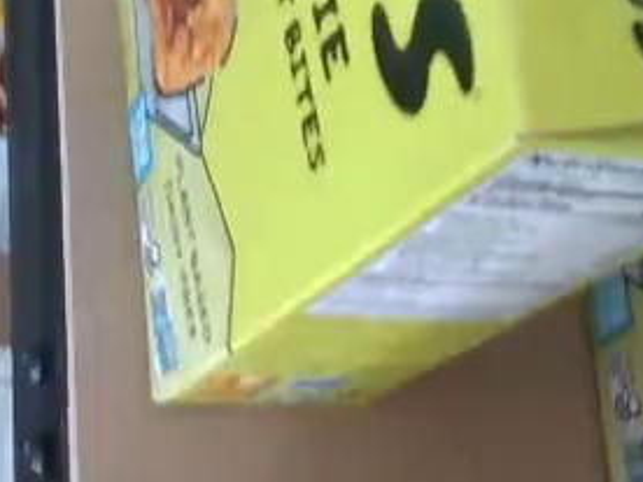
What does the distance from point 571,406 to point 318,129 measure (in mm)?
143

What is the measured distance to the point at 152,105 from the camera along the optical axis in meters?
0.291

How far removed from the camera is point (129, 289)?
30.4 centimetres

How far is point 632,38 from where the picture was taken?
0.584 ft

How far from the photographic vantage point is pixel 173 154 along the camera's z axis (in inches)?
11.06

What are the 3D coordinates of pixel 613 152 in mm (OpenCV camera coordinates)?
(37, -11, 178)

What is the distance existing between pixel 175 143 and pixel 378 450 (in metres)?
0.085

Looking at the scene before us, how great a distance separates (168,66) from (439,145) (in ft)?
0.349

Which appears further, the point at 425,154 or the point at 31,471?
the point at 31,471

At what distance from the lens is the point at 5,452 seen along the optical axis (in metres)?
0.753

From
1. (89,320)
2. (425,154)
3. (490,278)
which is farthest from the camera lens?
(89,320)

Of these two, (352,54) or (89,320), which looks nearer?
(352,54)

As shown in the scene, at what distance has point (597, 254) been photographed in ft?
0.720

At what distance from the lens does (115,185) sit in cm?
31.1

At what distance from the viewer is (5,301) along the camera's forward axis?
0.969m

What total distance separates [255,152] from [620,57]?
83mm

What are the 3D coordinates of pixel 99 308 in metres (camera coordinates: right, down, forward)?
(-0.047, 0.014, 0.302)

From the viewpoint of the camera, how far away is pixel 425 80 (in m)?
0.192

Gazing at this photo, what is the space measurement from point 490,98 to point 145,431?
0.144 m

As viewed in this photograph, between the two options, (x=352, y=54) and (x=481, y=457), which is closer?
(x=352, y=54)

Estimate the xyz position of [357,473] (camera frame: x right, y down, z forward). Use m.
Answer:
(0.008, 0.051, 0.310)

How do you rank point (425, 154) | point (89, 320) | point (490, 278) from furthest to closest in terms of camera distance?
point (89, 320) → point (490, 278) → point (425, 154)
